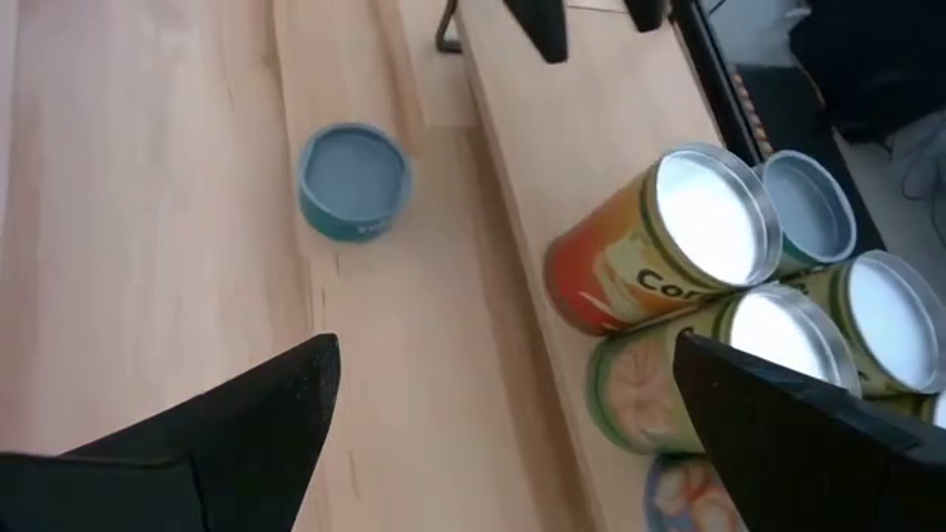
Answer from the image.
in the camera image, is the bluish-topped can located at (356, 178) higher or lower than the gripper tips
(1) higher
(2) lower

1

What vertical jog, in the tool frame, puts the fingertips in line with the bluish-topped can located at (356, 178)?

0.007 m up

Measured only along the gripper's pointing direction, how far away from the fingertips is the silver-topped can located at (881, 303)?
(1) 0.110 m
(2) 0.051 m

1

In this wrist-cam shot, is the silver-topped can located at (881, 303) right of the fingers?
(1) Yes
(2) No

1

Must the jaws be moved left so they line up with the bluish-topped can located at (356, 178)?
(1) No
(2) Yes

2

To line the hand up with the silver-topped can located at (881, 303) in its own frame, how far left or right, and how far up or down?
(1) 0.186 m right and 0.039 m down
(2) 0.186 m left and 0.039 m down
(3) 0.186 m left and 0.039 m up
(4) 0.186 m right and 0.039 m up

1

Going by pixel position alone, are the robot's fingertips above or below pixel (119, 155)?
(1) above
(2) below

2

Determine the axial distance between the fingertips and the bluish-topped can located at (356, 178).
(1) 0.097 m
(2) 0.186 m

2

